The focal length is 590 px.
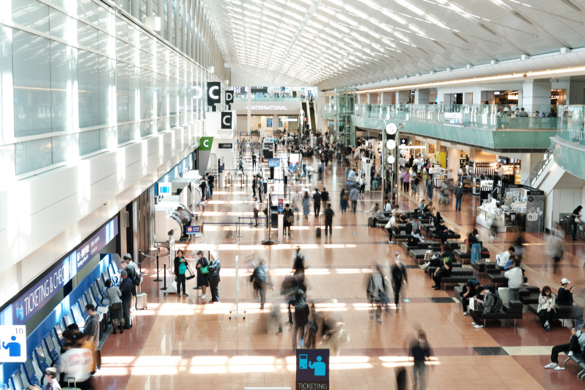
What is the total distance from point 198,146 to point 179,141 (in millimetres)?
10265

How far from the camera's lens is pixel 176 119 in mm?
23641

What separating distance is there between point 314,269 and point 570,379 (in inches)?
327

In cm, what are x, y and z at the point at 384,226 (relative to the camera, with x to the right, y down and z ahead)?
(358, 125, 2316)

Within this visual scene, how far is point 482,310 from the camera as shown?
12.1 metres

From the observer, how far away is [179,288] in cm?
1422

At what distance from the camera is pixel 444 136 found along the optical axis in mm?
30812

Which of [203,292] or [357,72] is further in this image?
[357,72]

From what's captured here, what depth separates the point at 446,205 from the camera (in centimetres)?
2873

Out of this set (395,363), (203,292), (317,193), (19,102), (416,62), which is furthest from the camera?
(416,62)

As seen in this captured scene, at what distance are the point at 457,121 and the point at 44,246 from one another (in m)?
24.0

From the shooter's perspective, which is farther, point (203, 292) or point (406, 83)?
point (406, 83)

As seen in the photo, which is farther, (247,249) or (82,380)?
(247,249)

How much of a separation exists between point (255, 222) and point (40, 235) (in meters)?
17.5

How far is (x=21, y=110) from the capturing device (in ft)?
21.9

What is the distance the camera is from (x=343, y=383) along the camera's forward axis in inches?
375

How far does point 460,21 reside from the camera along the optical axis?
75.4ft

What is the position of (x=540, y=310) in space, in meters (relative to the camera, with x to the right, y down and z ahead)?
(5.04, 2.35, 12.06)

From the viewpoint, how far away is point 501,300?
482 inches

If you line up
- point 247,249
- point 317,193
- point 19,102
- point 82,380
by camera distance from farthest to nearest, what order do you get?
point 317,193 → point 247,249 → point 82,380 → point 19,102

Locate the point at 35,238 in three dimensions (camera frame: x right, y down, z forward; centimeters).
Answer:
(-290, 48, 668)

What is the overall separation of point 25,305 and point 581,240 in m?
18.6

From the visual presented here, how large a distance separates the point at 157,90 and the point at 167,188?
3.83 meters
